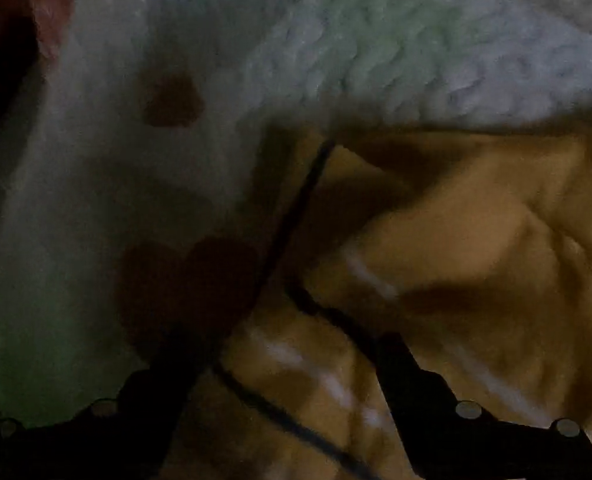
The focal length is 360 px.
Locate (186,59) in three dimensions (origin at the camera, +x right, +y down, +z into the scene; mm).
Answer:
(-70, -117, 207)

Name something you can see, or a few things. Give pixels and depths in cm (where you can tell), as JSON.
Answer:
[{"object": "quilt", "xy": [350, 32], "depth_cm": 17.4}, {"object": "garment", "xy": [496, 249]}]

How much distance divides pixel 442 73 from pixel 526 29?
56mm

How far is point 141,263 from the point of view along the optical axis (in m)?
0.183

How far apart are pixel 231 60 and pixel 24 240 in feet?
0.667

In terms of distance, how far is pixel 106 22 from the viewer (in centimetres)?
23.9

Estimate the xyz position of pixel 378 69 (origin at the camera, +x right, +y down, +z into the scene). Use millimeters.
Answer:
(43, -89, 171)

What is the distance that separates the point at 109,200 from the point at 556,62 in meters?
0.262

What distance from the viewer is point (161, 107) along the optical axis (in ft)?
0.676

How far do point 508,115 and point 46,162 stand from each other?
0.316 meters

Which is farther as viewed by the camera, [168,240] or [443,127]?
[168,240]

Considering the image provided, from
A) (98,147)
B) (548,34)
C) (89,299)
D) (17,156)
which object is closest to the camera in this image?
(548,34)

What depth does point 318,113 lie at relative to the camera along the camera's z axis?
7.09 inches

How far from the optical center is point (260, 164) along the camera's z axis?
7.25 inches

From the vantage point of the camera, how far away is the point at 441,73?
0.158 m

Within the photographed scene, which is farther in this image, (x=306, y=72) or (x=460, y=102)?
(x=306, y=72)

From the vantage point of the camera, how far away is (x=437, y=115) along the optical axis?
157mm

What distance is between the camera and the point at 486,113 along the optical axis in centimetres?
14.7
